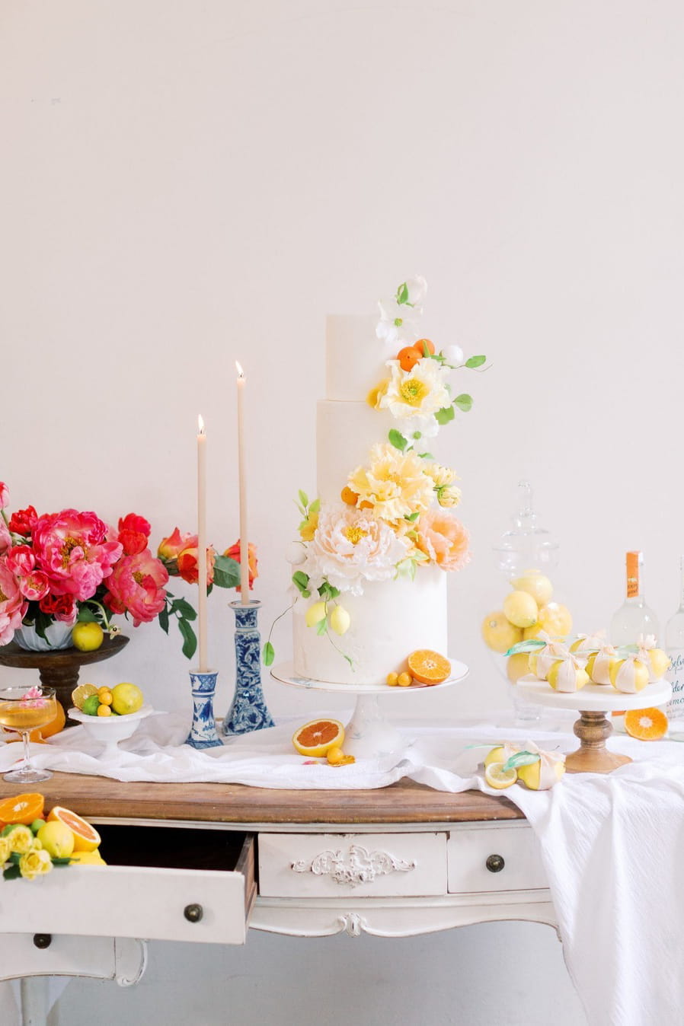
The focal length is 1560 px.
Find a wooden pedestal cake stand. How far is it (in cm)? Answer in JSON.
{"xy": [594, 717], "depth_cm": 215.8}
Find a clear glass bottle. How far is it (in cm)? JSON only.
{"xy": [634, 607], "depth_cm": 231.8}
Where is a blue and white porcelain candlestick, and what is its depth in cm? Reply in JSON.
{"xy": [247, 675], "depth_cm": 234.4}
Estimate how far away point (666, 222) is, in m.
2.494
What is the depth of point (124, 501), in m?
2.564
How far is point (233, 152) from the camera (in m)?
2.526
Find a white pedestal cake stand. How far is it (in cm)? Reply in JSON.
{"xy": [368, 708], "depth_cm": 222.0}
